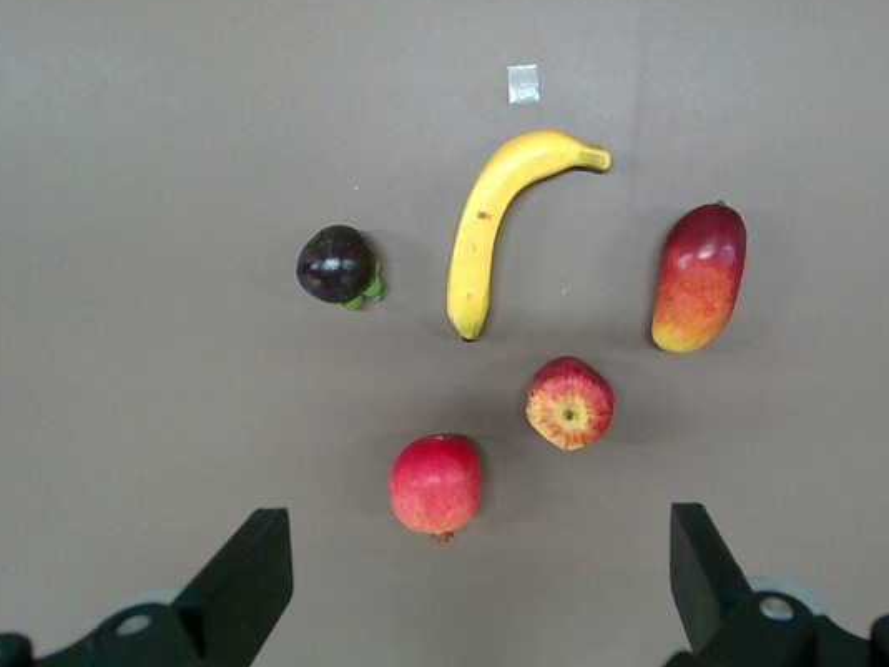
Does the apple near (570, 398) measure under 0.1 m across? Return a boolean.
true
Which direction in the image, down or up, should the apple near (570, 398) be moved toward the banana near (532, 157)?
up
